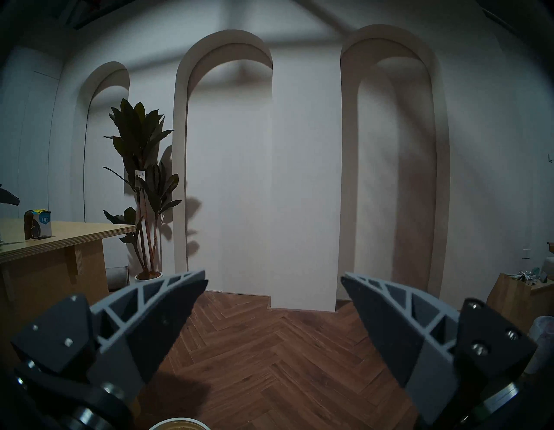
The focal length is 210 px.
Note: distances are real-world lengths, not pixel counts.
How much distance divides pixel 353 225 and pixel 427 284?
0.806 meters

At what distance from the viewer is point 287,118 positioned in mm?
1465

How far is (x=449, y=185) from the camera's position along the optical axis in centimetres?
134.2

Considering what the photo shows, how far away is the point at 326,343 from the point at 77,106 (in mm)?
3069

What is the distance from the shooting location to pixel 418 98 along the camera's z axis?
1493mm

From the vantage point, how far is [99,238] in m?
0.494

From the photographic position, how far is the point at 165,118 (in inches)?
62.62

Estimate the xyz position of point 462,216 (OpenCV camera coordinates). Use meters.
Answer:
(1.358, 0.005, 1.337)

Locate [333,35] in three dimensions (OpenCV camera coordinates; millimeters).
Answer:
(437, -1331, 1366)

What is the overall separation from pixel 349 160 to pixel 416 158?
529 millimetres

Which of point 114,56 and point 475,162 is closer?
point 475,162

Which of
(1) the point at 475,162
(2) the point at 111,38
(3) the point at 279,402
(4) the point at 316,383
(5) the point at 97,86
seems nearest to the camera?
(3) the point at 279,402

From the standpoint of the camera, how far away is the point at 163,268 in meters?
1.700

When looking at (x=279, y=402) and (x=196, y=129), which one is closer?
(x=279, y=402)

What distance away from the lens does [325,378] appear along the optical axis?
35.35 inches

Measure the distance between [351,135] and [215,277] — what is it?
1648 millimetres

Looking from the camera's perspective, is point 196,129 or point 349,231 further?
point 196,129

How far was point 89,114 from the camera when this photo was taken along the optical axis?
191.1 centimetres

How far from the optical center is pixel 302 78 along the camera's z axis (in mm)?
1427

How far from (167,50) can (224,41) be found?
0.494m

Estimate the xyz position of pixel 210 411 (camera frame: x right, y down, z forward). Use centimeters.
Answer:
(-25.3, 77.6, 70.5)

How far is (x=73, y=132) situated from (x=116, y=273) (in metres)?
1.534

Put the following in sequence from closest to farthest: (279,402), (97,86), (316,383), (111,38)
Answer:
(279,402)
(316,383)
(111,38)
(97,86)
